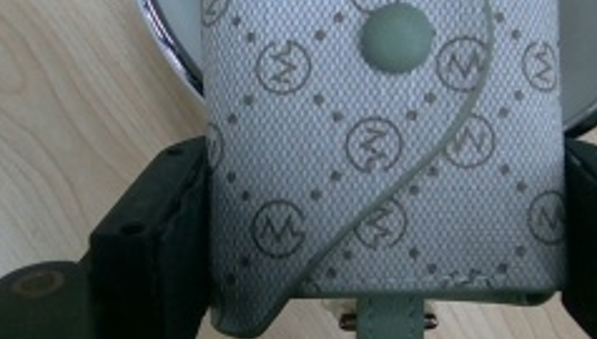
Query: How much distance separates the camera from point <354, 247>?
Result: about 8.2 centimetres
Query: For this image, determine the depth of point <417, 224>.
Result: about 8.1 centimetres
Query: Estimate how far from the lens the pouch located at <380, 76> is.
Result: about 8.0 centimetres
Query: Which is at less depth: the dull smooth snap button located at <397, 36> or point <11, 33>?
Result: the dull smooth snap button located at <397, 36>
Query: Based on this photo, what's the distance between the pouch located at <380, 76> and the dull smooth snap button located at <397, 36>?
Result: about 0.6 centimetres
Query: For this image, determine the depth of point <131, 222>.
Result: about 7.0 centimetres
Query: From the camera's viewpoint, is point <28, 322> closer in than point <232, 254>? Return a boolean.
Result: true
